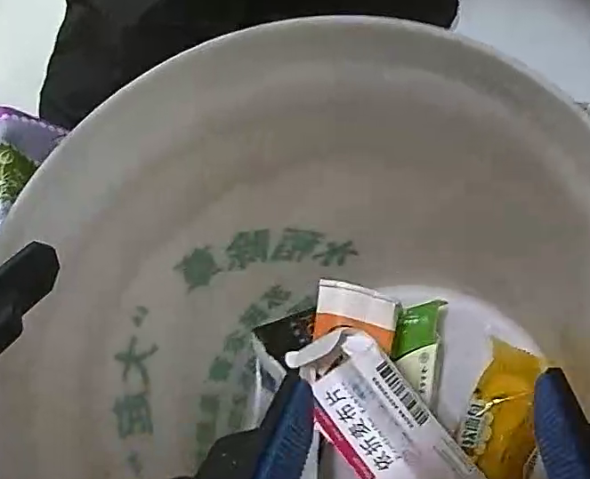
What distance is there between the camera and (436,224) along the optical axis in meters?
0.24

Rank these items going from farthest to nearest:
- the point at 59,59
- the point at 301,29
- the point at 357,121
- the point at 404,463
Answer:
1. the point at 59,59
2. the point at 404,463
3. the point at 357,121
4. the point at 301,29

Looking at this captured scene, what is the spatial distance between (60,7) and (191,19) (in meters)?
1.29

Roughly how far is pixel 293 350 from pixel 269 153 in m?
0.12

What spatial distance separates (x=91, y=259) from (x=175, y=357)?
0.248 feet

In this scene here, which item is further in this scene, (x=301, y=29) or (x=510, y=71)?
(x=301, y=29)

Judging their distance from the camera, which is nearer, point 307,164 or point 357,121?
point 357,121

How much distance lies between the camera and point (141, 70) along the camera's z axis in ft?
3.13

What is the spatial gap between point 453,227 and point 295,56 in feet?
0.34

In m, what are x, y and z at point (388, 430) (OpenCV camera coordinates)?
(0.043, 0.093, 0.249)

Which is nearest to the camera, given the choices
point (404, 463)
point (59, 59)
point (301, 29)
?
point (301, 29)

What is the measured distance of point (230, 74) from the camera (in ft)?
0.69

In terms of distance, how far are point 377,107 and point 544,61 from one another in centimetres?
78.1

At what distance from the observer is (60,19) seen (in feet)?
5.76

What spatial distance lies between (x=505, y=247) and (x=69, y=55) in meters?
1.18

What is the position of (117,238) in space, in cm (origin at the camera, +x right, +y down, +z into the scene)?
(-8.3, -0.1, 24.4)

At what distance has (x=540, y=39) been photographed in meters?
0.85

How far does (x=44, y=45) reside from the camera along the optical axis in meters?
1.70

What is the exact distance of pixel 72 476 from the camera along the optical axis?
208 mm

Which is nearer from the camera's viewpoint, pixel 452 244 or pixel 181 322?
pixel 452 244

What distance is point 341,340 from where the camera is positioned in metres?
0.27

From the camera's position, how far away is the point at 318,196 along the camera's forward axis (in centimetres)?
26.0

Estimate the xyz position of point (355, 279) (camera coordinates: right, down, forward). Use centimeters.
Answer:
(3.3, 2.2, 29.9)
